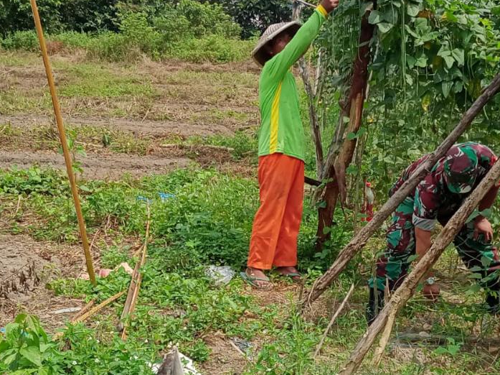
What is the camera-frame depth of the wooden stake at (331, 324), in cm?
290.8
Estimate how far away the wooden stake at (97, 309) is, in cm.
346.7
